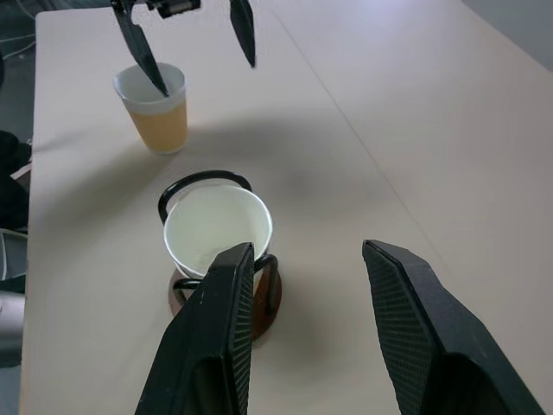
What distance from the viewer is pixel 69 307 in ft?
0.99

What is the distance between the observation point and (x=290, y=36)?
57.1 cm

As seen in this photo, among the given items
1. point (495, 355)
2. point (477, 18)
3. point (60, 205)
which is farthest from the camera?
point (477, 18)

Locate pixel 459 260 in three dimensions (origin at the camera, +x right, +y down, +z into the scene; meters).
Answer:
(0.195, 0.056, 0.353)

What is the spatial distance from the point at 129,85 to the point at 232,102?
5.38 inches

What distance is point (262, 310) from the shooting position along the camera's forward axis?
29.7 centimetres

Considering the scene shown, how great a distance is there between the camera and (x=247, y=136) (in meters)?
0.43

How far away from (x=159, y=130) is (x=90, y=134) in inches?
4.21

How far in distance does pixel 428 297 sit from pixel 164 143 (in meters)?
0.38

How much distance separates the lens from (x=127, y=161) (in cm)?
40.0

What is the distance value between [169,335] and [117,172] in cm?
36.9

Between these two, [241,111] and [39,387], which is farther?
[241,111]

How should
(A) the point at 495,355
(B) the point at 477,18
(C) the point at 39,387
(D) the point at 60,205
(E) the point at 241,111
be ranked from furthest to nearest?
(B) the point at 477,18, (E) the point at 241,111, (D) the point at 60,205, (C) the point at 39,387, (A) the point at 495,355

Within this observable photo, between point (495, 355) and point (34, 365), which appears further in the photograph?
point (34, 365)

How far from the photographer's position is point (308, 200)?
0.38 meters

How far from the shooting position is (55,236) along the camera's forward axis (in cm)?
34.0

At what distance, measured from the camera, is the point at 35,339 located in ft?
0.93

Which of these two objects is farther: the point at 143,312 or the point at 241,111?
the point at 241,111

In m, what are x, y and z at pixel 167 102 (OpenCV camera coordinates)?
(-0.110, -0.109, 0.357)

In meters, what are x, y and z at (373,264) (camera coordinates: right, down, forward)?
(0.028, 0.016, 0.093)

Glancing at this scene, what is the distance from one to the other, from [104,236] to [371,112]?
14.72 inches

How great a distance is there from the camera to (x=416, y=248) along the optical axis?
1.172 ft

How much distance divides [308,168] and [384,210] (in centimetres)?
10.1
